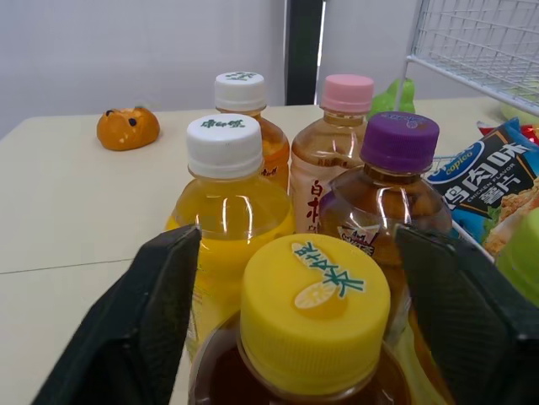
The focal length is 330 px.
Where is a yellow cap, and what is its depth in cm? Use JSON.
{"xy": [315, 299], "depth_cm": 7.6}
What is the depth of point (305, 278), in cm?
8.2
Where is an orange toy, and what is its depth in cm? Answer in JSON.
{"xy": [126, 128], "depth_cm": 45.9}
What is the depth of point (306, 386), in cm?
7.2
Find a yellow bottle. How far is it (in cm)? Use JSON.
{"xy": [242, 211], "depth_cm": 13.6}
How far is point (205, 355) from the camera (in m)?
0.100
